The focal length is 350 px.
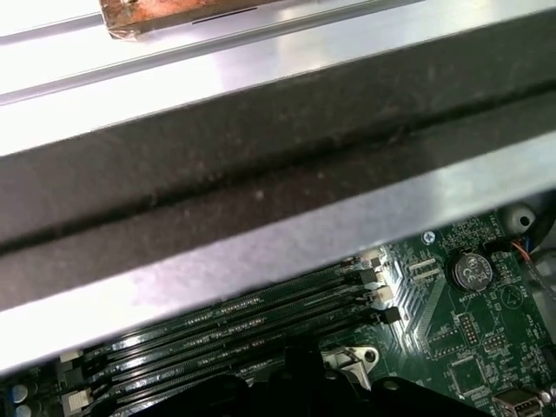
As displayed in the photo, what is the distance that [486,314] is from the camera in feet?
0.593

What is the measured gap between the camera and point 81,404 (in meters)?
0.145

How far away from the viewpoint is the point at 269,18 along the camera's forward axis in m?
0.226

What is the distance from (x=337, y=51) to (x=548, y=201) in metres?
0.162

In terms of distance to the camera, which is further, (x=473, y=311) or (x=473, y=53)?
(x=473, y=311)

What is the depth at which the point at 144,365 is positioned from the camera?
6.49 inches

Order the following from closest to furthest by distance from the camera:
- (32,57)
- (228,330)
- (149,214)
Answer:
1. (149,214)
2. (228,330)
3. (32,57)

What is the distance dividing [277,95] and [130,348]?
0.169 metres

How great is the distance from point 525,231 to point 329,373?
0.173 metres

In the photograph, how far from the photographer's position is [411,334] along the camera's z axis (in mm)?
176

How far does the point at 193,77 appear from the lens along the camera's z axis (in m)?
0.216

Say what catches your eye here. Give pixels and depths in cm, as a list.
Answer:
- case wall (261, 114): 3.2 cm

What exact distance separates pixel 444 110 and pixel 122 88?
0.727 feet

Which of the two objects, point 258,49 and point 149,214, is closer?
point 149,214

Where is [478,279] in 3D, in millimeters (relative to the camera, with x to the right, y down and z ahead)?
(105, 34, 178)

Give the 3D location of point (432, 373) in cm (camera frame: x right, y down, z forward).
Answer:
(7.9, 8.2, 17.4)

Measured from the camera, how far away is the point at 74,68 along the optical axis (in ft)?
0.698

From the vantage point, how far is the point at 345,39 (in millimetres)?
226
